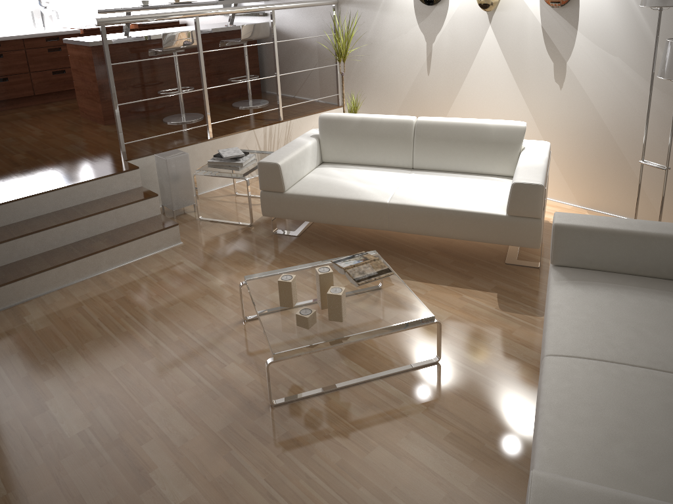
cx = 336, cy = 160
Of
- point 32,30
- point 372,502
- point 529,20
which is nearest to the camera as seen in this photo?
point 372,502

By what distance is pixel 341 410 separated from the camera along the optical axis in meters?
2.36

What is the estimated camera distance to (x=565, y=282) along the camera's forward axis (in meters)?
2.49

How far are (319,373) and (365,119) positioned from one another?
199 centimetres

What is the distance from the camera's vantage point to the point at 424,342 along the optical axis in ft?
9.09

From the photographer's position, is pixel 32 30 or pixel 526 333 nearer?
pixel 526 333

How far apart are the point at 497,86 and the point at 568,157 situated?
76 cm

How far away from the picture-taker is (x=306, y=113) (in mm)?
5579

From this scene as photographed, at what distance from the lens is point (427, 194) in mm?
3528

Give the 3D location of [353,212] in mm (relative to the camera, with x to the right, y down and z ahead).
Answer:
(108, 330, 3581)

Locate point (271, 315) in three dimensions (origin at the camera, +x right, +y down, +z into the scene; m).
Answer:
(-0.30, 0.71, 2.60)

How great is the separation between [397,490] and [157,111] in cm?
465

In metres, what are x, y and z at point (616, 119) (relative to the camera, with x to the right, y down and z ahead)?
(1.88, -0.27, 3.88)

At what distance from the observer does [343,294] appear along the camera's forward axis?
2512 millimetres

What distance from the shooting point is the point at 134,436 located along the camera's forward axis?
7.46 ft

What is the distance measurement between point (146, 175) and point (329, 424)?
110 inches

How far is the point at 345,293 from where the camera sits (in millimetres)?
2543

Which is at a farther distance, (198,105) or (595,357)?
(198,105)

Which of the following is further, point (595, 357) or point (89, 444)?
point (89, 444)

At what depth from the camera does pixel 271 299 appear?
2732 mm

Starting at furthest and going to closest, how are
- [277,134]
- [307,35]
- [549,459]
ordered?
[307,35]
[277,134]
[549,459]

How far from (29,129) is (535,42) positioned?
4592 mm

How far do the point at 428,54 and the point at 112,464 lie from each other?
3.78 m
